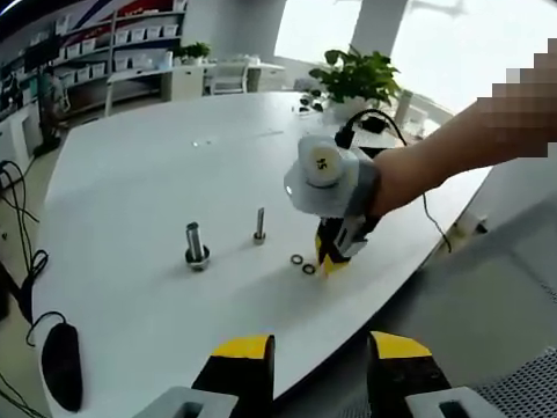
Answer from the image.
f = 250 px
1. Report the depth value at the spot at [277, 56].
386.0 centimeters
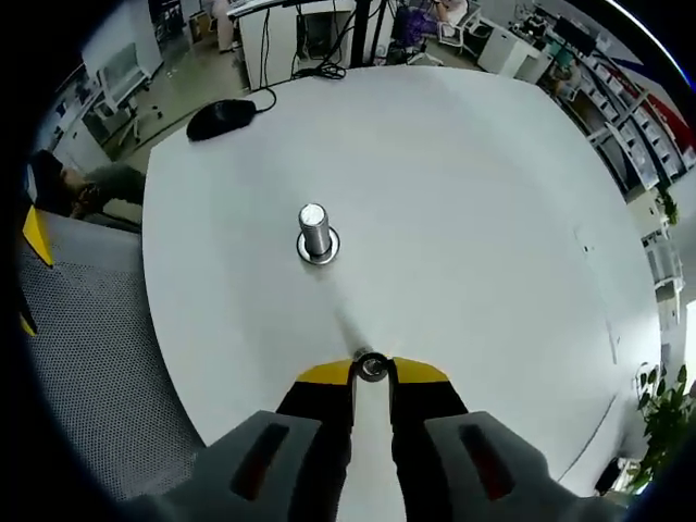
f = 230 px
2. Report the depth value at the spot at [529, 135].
32.9 centimeters
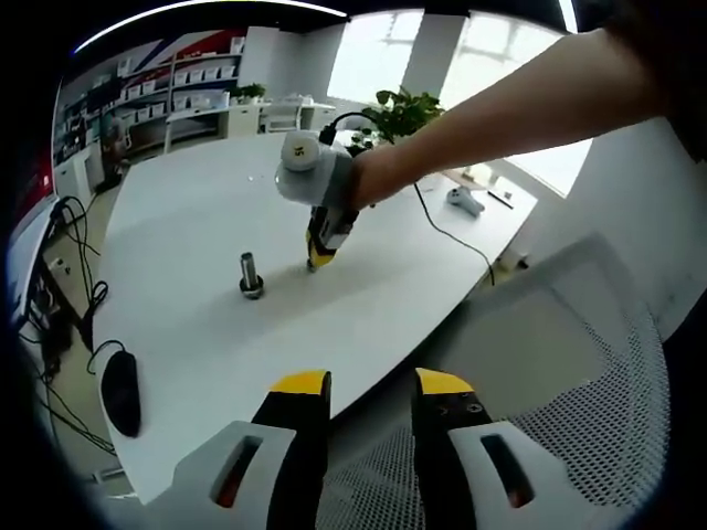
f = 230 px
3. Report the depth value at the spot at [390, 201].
64.2 centimeters
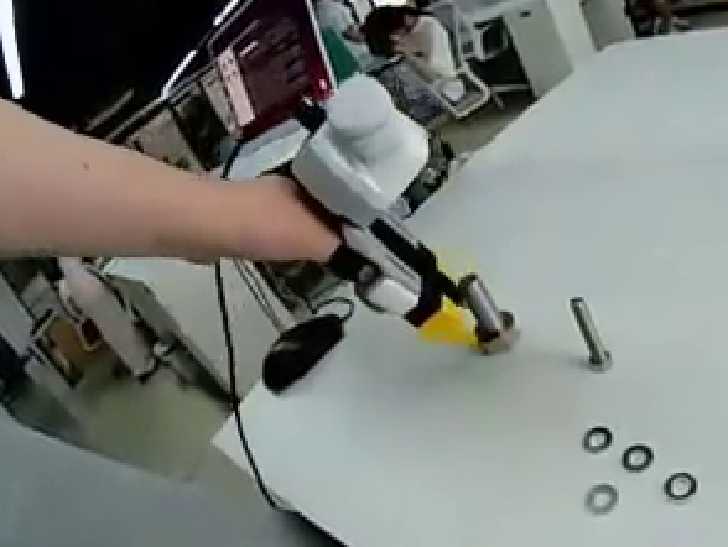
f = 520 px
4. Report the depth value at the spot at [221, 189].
32.4 centimeters
